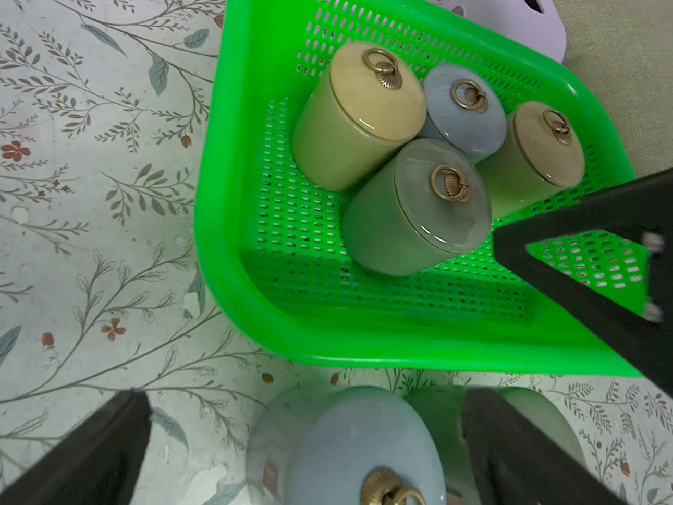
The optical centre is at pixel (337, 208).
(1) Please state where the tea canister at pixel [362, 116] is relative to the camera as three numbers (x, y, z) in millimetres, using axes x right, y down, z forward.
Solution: (30, -57, 229)
